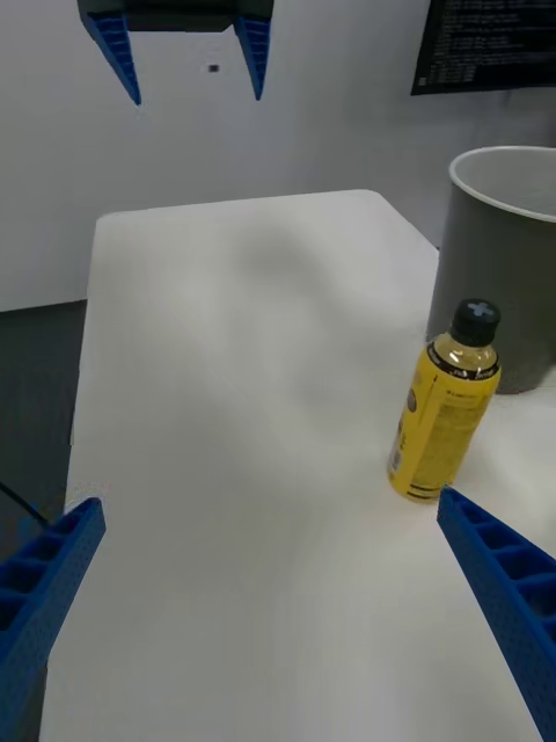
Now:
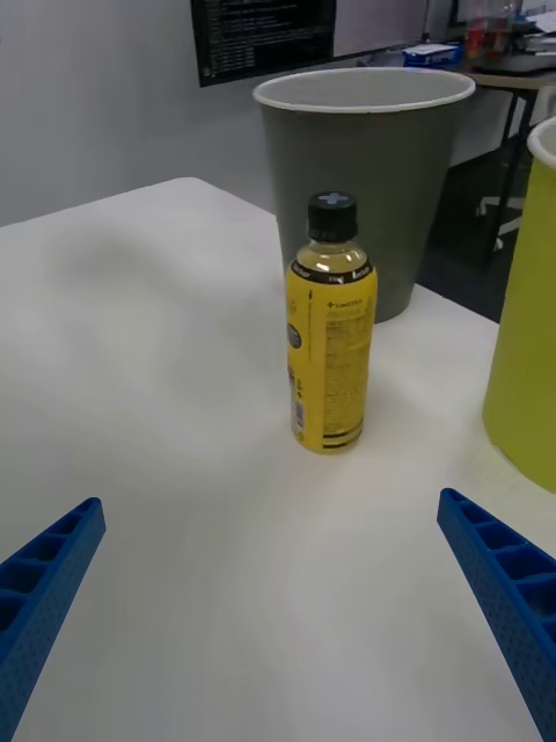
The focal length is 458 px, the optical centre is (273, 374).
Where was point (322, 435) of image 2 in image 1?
[409, 484]
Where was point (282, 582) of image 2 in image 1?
[336, 588]
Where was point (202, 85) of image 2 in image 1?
[413, 93]
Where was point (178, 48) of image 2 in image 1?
[402, 49]
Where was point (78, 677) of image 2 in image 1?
[175, 590]
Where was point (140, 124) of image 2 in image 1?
[343, 117]
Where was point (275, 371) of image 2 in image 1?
[389, 410]
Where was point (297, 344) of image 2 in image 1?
[412, 409]
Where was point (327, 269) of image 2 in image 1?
[456, 361]
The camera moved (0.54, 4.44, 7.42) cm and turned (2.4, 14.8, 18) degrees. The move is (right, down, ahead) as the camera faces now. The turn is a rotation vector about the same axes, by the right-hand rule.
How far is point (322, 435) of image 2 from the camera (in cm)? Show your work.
In image 1: (409, 484)
Lens distortion: small
Corrected for the turn = (409, 484) rotated by (-2.4, -14.8, -18) degrees = (318, 471)
Disparity in y = 471 - 435 = 36 px
Pixels from centre = 471 - 374 = 97 px
Depth = (focal length × move down - pixels from centre × move ahead) / disparity = (458 × 4.44 - 97 × 7.42) / 36 = (2033.52 - 719.74) / 36 = 1313.78 / 36 = 36.5 cm
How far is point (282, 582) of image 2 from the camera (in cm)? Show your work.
In image 1: (336, 588)
Lens distortion: small
Corrected for the turn = (336, 588) rotated by (-2.4, -14.8, -18) degrees = (285, 595)
Disparity in y = 595 - 582 = 13 px
Pixels from centre = 595 - 374 = 221 px
Depth = (focal length × move down - pixels from centre × move ahead) / disparity = (458 × 4.44 - 221 × 7.42) / 13 = (2033.52 - 1639.82) / 13 = 393.7 / 13 = 30.3 cm
